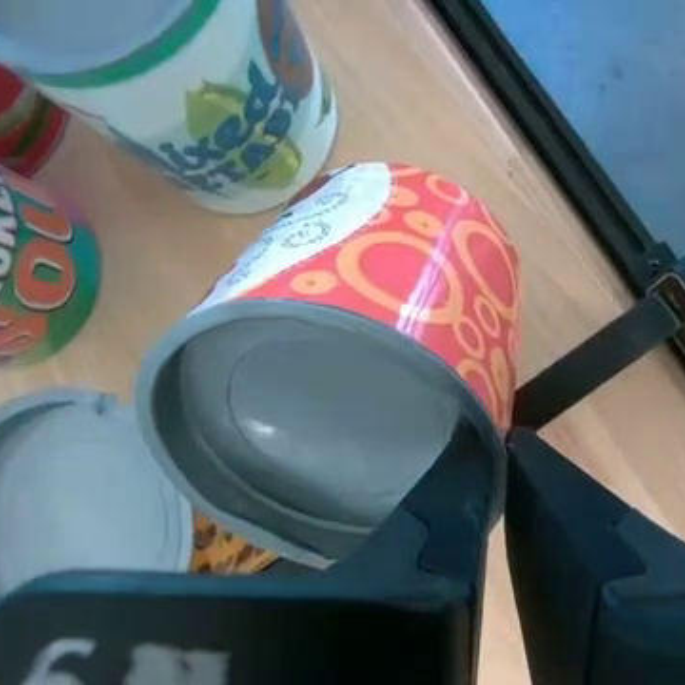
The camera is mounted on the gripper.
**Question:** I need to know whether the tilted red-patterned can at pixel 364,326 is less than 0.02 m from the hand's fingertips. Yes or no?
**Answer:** No.

